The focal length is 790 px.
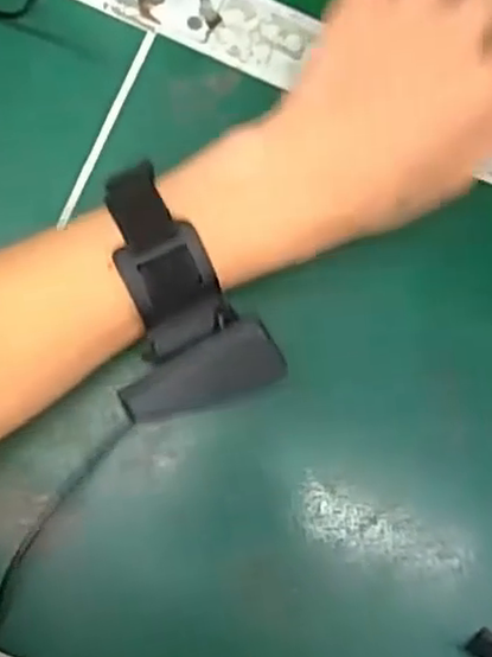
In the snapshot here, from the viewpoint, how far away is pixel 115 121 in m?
0.39

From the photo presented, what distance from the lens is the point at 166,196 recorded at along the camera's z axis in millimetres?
325

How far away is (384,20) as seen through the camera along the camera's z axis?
32.1 centimetres

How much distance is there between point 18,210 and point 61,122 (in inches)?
1.87

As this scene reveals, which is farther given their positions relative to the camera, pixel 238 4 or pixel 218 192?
pixel 238 4

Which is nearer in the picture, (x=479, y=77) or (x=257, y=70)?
(x=479, y=77)

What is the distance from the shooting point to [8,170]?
0.39 meters

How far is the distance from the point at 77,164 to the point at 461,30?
187 millimetres

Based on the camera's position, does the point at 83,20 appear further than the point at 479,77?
Yes

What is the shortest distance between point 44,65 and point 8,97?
0.02m

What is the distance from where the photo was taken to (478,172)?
40.6cm

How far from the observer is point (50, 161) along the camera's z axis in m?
0.39

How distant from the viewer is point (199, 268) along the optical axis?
1.058 feet

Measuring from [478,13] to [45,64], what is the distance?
20.5 cm

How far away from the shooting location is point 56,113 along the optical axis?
0.39 metres

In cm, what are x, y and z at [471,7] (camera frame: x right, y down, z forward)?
(8.9, -12.6, 31.8)

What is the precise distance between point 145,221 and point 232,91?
0.11 metres

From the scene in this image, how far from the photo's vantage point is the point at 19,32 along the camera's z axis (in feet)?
1.30

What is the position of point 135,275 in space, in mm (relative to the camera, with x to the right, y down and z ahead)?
(-43, -20, 316)

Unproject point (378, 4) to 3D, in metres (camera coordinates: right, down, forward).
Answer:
(0.054, -0.130, 0.325)
